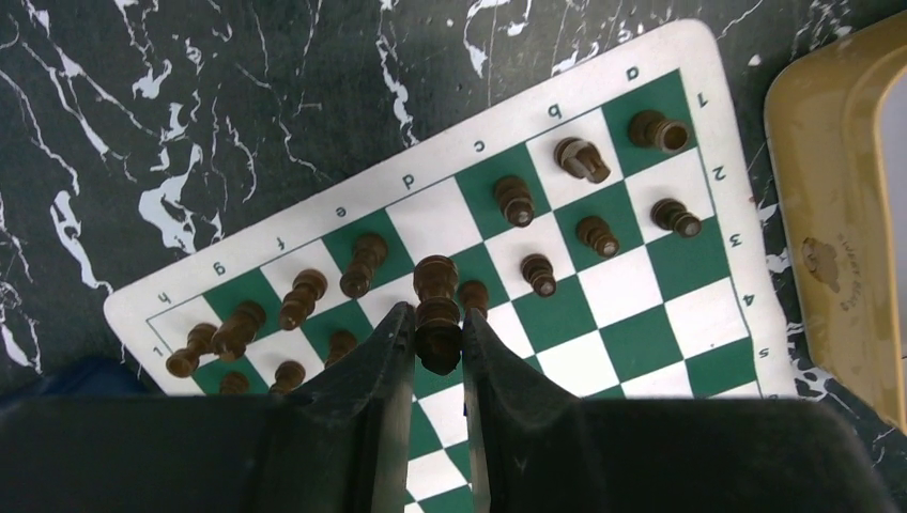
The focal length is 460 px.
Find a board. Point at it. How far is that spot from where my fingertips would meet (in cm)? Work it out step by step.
Where the fingertips would meet: pixel (437, 316), depth ~ 14.9 cm
Board: pixel (659, 325), depth ~ 25.1 cm
Forward = object depth - fingertip depth = 25.1 - 14.9 = 10.2 cm
Right of the fingertips ~ 11.9 cm
Down from the fingertips ~ 1.8 cm
Total distance = sqrt(forward**2 + right**2 + down**2) = sqrt(10.2**2 + 11.9**2 + 1.8**2) = 15.8 cm
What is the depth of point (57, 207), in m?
0.23
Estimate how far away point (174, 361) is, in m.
0.22
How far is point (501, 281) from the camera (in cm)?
24.2
